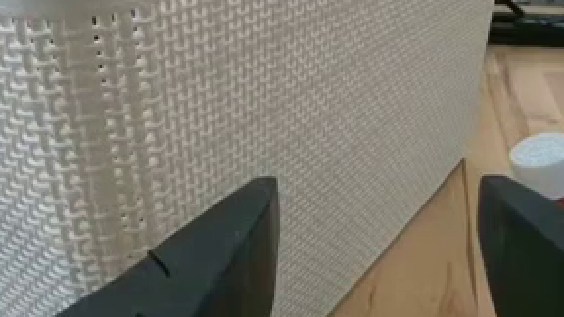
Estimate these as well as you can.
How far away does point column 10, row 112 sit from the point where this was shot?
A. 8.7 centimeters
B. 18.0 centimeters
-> B.
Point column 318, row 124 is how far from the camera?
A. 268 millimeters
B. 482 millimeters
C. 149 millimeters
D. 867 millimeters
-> A.
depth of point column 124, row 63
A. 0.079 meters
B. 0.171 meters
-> B.
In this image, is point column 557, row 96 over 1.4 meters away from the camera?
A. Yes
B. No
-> B.
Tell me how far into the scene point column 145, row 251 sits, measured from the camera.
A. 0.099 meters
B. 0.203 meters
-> B.
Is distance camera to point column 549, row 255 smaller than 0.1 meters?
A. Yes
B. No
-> A.
